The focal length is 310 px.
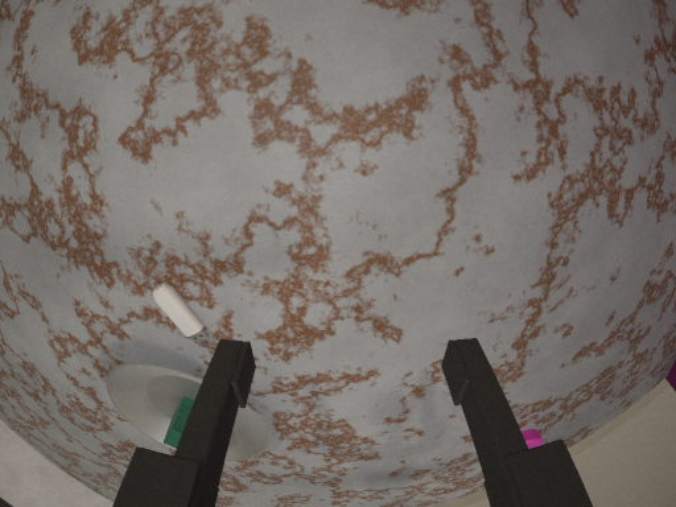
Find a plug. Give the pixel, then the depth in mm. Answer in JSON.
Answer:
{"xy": [180, 312], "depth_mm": 186}

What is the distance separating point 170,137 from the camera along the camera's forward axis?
0.14 m

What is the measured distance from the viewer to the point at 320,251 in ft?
0.59

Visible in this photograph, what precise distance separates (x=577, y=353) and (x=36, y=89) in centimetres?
52.6

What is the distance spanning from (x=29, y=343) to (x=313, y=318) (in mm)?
355

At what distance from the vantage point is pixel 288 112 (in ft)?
0.47

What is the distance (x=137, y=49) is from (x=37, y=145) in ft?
0.36

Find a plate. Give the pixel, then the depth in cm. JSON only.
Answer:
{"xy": [161, 398], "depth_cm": 24.3}

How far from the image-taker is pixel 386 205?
0.17 metres

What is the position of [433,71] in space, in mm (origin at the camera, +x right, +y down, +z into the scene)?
(49, -94, 135)

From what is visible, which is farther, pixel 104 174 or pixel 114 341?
pixel 114 341

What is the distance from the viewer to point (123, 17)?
10.7 cm

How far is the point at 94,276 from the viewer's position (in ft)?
0.60

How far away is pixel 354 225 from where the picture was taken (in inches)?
6.82

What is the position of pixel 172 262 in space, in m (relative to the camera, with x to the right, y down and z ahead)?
(-0.107, 0.006, 0.180)

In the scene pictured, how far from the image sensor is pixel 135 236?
0.559 ft

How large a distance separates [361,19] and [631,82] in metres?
0.20

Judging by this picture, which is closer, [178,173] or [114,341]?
[178,173]
